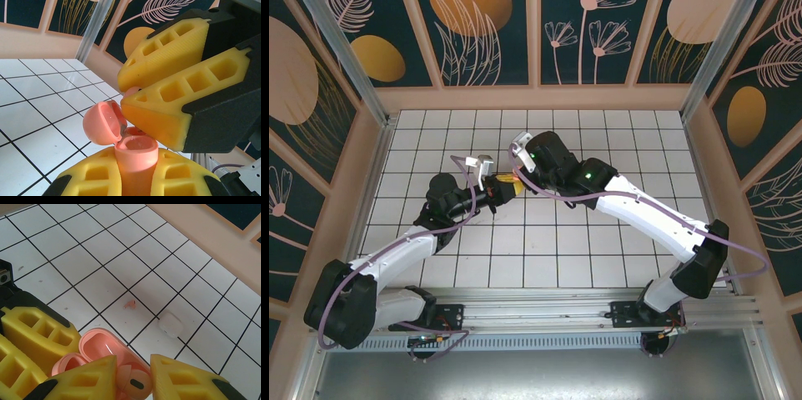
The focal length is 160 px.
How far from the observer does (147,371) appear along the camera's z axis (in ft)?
0.30

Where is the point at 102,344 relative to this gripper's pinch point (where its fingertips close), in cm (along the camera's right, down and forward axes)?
(-1.9, -0.9, 0.6)

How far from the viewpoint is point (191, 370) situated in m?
0.07

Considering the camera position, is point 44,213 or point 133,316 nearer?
point 133,316

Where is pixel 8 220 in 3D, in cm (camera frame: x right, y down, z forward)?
(-34.7, -23.6, 45.6)

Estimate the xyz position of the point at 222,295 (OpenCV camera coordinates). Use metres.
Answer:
(0.270, -0.024, 0.471)

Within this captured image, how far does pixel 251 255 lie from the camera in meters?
0.45

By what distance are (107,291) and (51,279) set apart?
143 millimetres

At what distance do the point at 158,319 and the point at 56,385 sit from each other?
1.190ft

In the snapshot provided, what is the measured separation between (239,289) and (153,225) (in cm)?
34.5

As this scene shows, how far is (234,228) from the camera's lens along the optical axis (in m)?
0.44

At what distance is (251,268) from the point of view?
47.5cm

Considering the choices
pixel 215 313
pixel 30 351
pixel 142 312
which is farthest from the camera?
pixel 215 313

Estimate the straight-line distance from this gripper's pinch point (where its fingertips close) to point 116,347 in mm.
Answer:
15

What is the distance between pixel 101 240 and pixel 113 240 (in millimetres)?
36

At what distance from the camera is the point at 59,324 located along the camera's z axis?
0.11 metres

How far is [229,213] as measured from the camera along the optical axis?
429mm

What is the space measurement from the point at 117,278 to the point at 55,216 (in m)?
0.28

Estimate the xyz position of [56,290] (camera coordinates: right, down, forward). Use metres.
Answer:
(-0.181, -0.032, 0.395)

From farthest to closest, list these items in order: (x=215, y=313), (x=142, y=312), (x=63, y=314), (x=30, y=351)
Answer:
(x=215, y=313) > (x=142, y=312) > (x=63, y=314) > (x=30, y=351)

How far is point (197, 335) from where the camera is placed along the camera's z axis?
16.05 inches

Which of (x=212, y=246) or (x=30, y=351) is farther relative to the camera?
(x=212, y=246)

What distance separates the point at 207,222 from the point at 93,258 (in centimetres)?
35.6

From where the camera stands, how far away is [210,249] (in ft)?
1.72

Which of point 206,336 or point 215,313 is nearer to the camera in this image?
point 206,336

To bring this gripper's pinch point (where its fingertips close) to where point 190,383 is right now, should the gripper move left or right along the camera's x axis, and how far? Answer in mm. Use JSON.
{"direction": "right", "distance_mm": 24}

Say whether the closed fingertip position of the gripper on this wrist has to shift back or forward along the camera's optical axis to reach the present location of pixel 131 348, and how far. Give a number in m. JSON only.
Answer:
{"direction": "forward", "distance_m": 0.275}
